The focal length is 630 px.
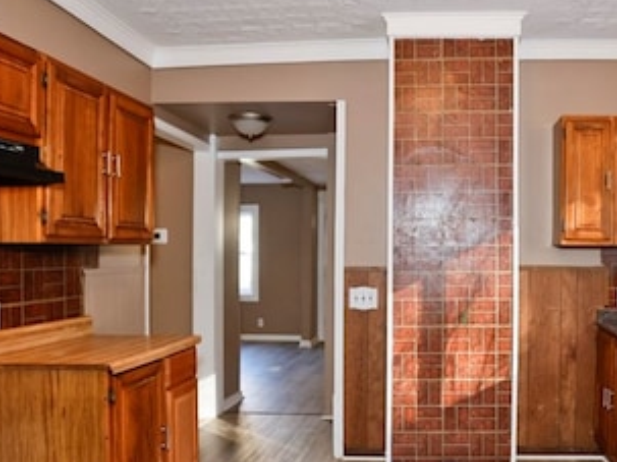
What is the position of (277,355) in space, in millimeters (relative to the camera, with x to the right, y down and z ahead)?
(-386, 1692, 8624)

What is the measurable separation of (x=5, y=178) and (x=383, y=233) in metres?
2.14

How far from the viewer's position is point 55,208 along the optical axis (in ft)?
9.47

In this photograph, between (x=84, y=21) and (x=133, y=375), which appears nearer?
(x=133, y=375)

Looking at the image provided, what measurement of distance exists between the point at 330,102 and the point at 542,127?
1351mm

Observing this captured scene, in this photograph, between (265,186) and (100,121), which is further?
(265,186)

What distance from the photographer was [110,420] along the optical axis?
2.57 meters

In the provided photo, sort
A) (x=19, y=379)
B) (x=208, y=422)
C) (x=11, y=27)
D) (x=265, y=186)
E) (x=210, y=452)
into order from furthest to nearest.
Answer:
(x=265, y=186)
(x=208, y=422)
(x=210, y=452)
(x=11, y=27)
(x=19, y=379)

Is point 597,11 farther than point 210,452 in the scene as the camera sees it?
No

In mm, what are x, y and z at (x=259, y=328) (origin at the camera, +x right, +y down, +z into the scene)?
(-726, 1553, 10105)

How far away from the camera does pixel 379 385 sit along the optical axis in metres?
3.95

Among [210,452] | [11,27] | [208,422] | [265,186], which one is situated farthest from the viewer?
[265,186]

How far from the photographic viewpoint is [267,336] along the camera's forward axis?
33.0 ft

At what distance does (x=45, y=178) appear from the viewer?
2.67 metres

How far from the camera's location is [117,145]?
10.9 feet

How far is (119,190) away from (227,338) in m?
2.39

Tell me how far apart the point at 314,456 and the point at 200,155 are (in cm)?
252

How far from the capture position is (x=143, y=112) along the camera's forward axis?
3.62 meters

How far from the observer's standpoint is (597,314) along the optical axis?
3676 millimetres

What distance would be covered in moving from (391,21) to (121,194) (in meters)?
1.72

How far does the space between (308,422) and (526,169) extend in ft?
8.48

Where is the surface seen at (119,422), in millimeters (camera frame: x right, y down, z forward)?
(-735, 768, 2617)

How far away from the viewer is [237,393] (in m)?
5.69
